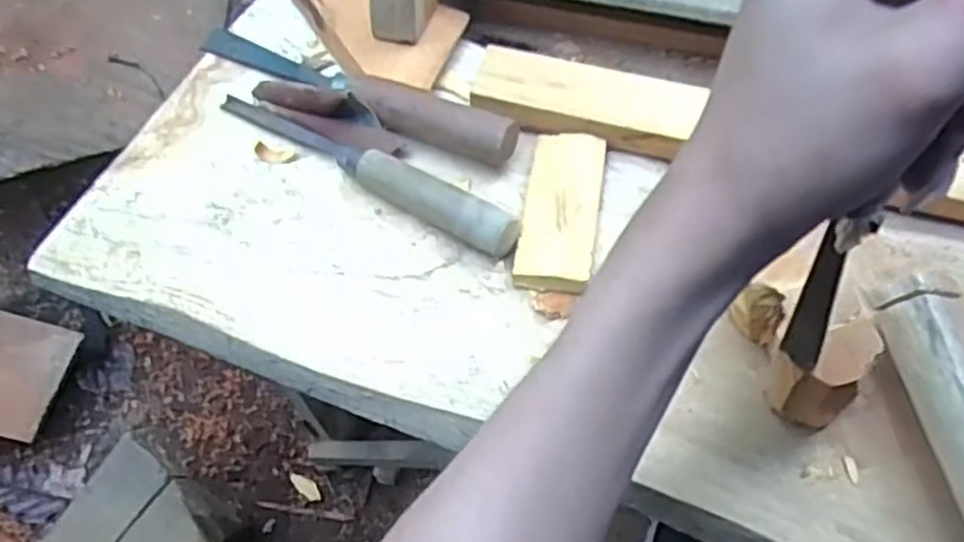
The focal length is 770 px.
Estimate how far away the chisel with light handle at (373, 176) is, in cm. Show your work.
Opposite edges: (226, 97), (515, 242)
Actual span ≈ 21.8 cm
Span in the image = sqrt((515 - 226)^2 + (242 - 97)^2) = 323 px
Distance from the camera = focal length * actual span / span in the image = 770 * 21.8 / 323 = 52.0 cm
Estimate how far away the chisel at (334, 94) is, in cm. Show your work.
Opposite edges: (200, 49), (515, 146)
Actual span ≈ 23.3 cm
Span in the image = sqrt((515 - 200)^2 + (146 - 49)^2) = 330 px
Distance from the camera = focal length * actual span / span in the image = 770 * 23.3 / 330 = 54.4 cm
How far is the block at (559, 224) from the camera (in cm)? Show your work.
Opposite edges: (576, 133), (547, 291)
Actual span ≈ 10.3 cm
Span in the image = sqrt((576 - 547)^2 + (291 - 133)^2) = 161 px
Distance from the camera = focal length * actual span / span in the image = 770 * 10.3 / 161 = 49.3 cm
